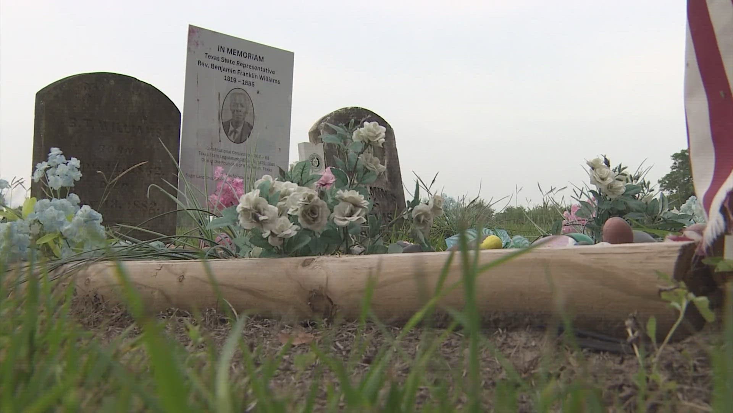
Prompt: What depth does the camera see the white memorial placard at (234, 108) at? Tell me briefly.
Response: That's 2.54 metres.

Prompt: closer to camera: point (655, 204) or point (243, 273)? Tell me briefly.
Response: Point (243, 273) sits closer.

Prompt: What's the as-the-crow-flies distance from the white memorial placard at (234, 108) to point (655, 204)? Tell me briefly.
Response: Roughly 1.46 metres.

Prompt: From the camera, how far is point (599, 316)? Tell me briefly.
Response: About 1.04 metres.

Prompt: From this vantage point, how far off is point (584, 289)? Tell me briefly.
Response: The depth is 1.04 metres.

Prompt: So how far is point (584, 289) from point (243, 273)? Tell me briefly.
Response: That's roughly 0.51 metres.

